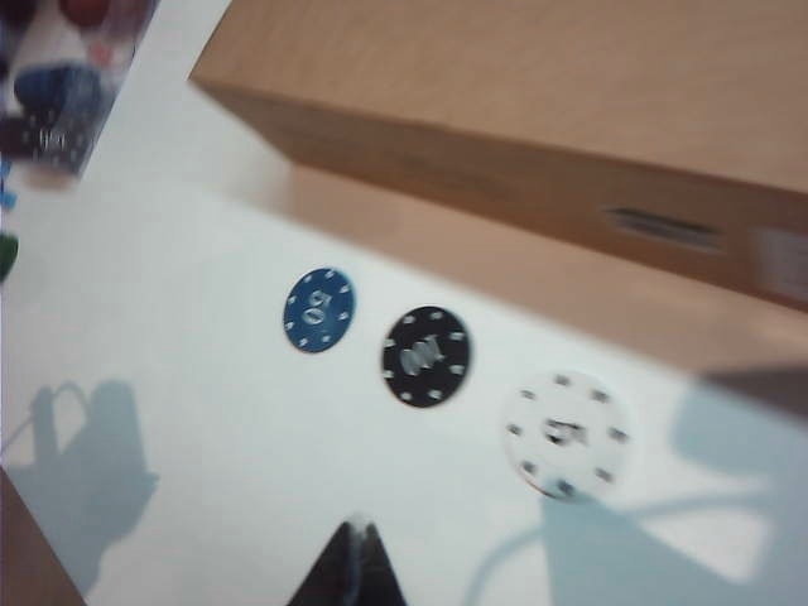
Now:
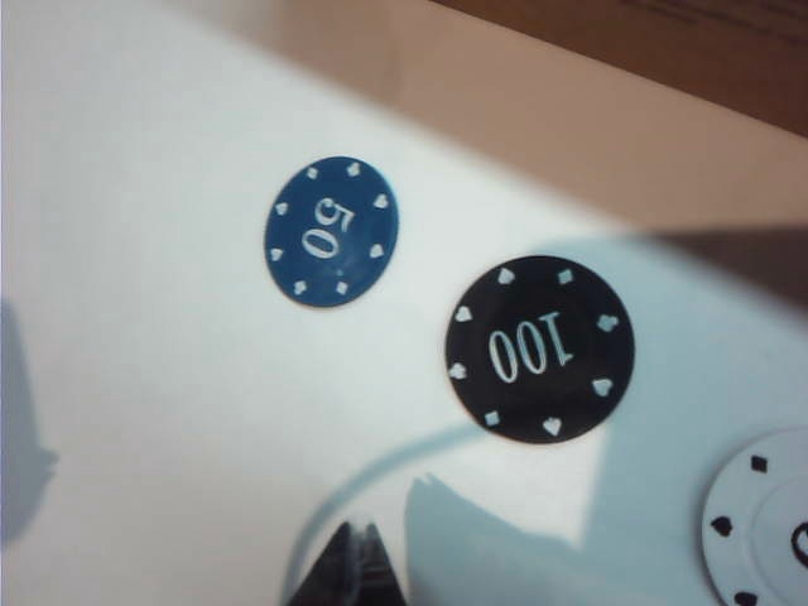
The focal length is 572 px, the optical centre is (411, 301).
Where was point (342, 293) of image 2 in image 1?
[326, 341]
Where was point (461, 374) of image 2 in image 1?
[389, 375]
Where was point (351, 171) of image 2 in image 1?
[327, 275]
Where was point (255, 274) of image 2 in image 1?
[278, 339]
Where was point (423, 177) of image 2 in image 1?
[367, 273]
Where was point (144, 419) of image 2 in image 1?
[213, 438]
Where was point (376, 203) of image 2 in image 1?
[342, 290]
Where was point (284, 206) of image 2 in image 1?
[294, 298]
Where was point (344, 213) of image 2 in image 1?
[326, 297]
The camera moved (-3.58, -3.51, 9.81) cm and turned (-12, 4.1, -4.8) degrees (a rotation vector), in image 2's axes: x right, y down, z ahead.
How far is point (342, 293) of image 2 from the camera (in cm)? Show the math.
Same point in image 1: (326, 341)
Lens distortion: small
With the camera's turn undone = (326, 341) rotated by (12, -4.1, 4.8) degrees = (285, 211)
Disparity in y = 211 − 293 = -82 px
Pixels from centre = 211 − 301 = -90 px
Depth = (focal length × move down − pixels from centre × move ahead) ÷ disparity = (572 × (-3.51) − (-90) × 9.81) ÷ (-82) = (-2007.72 − (-882.9)) ÷ (-82) = -1124.82 ÷ (-82) = 13.7 cm
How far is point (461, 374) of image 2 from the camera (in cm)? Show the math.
Same point in image 1: (389, 375)
Lens distortion: small
With the camera's turn undone = (389, 375) rotated by (12, -4.1, 4.8) degrees = (347, 251)
Disparity in y = 251 − 374 = -123 px
Pixels from centre = 251 − 301 = -50 px
Depth = (focal length × move down − pixels from centre × move ahead) ÷ disparity = (572 × (-3.51) − (-50) × 9.81) ÷ (-123) = (-2007.72 − (-490.5)) ÷ (-123) = -1517.22 ÷ (-123) = 12.3 cm
